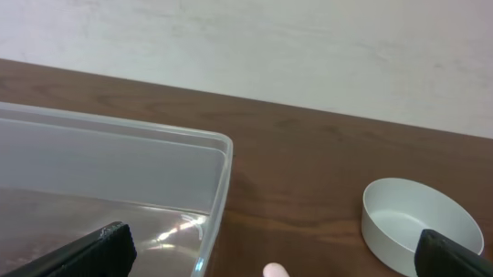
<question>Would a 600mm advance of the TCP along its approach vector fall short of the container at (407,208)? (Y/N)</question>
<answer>N</answer>
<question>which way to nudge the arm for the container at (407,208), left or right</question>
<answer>The answer is right.</answer>
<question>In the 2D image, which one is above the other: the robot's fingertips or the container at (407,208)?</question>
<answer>In the 2D image, the container at (407,208) is above the robot's fingertips.</answer>
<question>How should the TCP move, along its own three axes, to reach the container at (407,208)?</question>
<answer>The gripper should go 167mm right, 153mm down and 226mm forward.</answer>
